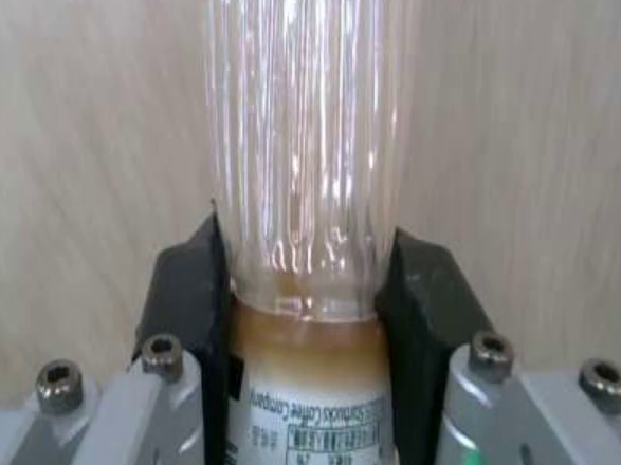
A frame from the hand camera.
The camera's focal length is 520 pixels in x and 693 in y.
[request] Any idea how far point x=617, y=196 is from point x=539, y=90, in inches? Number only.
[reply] 1.6
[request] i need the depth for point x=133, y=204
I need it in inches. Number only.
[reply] 10.8
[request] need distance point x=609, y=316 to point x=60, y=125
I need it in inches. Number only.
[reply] 11.1
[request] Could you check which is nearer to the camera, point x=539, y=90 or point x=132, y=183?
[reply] point x=539, y=90
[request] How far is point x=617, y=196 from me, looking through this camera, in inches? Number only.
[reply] 8.1
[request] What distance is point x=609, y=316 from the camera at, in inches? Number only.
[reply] 8.3
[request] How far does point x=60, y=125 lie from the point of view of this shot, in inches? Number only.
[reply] 11.5
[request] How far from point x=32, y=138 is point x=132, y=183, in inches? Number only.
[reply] 3.1
